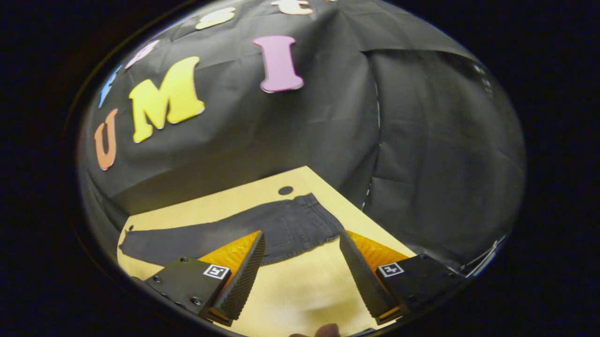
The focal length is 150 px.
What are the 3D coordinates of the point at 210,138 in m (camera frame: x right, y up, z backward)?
(-0.318, 0.135, -0.446)

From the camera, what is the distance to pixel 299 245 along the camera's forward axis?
0.275 metres

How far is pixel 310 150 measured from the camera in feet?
2.144

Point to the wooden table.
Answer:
(300, 290)

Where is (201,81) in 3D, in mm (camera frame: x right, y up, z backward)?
(-351, 362, -344)

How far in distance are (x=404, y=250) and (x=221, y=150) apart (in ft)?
2.090

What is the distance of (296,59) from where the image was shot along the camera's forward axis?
0.439m

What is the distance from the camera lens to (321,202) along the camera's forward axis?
1.399 ft

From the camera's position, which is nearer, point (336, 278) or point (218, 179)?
point (336, 278)

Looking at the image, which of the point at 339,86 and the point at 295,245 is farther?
the point at 339,86

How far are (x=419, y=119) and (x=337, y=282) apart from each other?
733mm

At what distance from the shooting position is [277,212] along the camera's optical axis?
1.298 ft

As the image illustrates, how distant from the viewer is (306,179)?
1.864 feet

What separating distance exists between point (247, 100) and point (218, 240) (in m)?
0.510

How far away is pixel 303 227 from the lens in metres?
0.324

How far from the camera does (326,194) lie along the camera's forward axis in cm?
46.1

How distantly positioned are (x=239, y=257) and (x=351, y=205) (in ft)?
1.190

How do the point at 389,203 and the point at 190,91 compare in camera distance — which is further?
the point at 389,203
